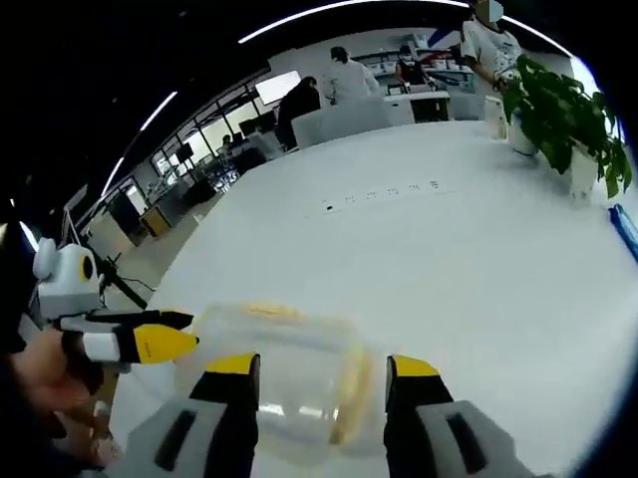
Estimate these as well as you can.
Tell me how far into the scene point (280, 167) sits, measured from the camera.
772 mm
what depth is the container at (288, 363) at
205 mm
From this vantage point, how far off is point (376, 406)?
144 mm
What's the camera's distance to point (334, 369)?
185 mm
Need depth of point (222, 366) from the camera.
79 mm
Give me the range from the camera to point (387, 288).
231 mm
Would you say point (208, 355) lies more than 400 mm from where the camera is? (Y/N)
N
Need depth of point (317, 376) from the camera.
184 mm
